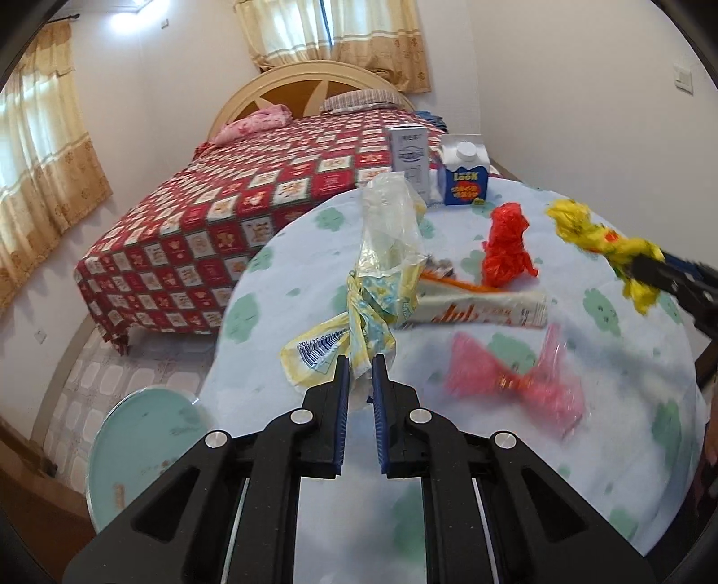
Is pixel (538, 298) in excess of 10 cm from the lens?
yes

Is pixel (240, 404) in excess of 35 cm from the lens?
no

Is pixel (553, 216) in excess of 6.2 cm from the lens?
yes

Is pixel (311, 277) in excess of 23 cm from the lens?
yes

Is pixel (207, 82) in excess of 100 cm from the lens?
yes

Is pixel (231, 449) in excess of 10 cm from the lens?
no

